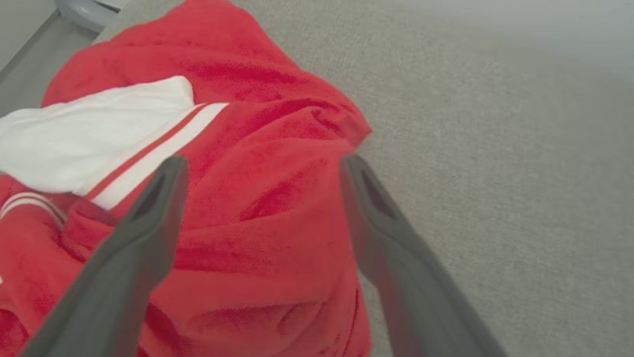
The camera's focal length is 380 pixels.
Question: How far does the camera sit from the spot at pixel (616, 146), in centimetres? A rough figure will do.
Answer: 32 centimetres

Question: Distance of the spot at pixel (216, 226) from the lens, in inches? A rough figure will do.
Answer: 6 inches

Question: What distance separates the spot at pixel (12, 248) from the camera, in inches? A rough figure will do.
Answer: 6 inches

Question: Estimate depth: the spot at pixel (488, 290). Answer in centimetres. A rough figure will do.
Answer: 24 centimetres

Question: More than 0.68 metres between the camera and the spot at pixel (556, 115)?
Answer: No

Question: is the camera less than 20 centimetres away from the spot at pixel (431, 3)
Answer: No

